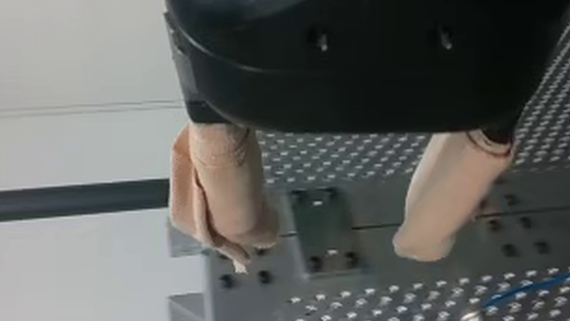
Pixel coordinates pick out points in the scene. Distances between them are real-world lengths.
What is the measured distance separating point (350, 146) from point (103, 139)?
1.216 m

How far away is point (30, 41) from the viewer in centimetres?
156.3

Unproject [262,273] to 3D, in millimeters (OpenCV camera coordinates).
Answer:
(-18, 91, 453)

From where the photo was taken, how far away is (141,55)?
1.628m

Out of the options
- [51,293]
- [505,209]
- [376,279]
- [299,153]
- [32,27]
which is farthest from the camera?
[32,27]

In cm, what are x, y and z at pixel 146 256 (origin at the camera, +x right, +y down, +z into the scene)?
(-33.0, 23.0, 136.1)

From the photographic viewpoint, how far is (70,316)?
1233 millimetres

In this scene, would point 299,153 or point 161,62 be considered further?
point 161,62

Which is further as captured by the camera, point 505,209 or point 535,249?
point 505,209

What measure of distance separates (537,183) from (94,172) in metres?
1.246

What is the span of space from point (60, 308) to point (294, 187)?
0.919 metres

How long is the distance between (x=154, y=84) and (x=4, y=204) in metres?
1.183

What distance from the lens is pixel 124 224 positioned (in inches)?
56.66

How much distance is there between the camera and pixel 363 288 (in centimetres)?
44.7

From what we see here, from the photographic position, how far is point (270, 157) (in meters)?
0.568

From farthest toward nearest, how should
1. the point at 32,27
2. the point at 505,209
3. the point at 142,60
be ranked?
the point at 142,60
the point at 32,27
the point at 505,209

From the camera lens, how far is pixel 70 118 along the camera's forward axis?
1.715 metres

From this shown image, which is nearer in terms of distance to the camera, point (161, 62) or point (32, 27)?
point (32, 27)

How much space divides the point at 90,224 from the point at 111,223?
4.9 centimetres

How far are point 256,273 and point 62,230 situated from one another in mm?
1103

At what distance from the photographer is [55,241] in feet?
4.558

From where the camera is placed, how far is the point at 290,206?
0.509m

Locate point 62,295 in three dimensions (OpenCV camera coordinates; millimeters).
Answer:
(-494, 302, 1273)
